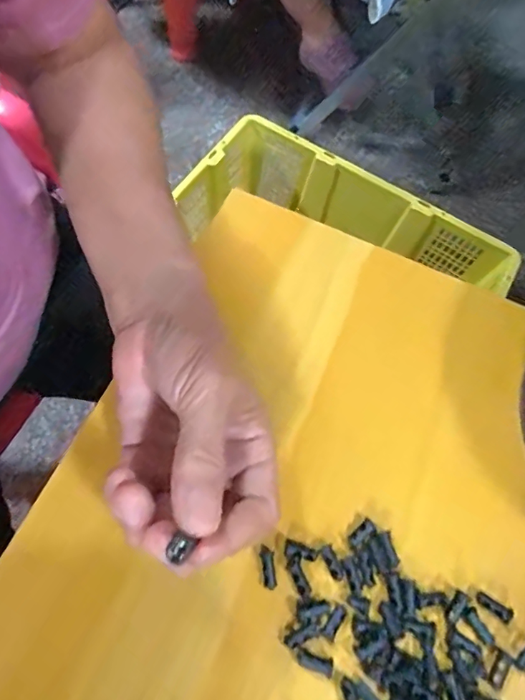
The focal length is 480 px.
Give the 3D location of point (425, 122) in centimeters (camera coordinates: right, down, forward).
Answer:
(36.0, -50.6, 102.3)

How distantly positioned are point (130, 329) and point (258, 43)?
3.823 feet

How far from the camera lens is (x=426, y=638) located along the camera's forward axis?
256 mm

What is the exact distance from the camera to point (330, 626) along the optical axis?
0.25 metres

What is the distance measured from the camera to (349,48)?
101.5cm

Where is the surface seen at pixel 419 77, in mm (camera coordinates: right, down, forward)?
(329, -575, 956)

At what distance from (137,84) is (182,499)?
246 mm

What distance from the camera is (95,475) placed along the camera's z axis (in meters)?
0.27

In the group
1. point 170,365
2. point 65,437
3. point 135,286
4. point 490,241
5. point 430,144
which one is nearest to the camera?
point 170,365

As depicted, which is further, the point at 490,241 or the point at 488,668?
the point at 490,241

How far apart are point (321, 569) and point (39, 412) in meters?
0.68

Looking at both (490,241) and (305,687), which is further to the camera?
(490,241)

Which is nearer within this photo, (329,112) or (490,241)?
(490,241)

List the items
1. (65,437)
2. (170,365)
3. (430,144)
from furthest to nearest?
(430,144)
(65,437)
(170,365)

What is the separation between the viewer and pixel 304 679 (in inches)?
9.77

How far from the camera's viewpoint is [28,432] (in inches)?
31.44

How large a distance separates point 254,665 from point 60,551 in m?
0.11

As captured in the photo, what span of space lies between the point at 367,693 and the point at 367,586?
0.04 meters

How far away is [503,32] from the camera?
2.403 feet

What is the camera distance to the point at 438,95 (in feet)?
3.14

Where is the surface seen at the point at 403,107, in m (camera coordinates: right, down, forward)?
(0.316, -0.547, 1.031)

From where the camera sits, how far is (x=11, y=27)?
0.21m

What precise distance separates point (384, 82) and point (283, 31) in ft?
0.93
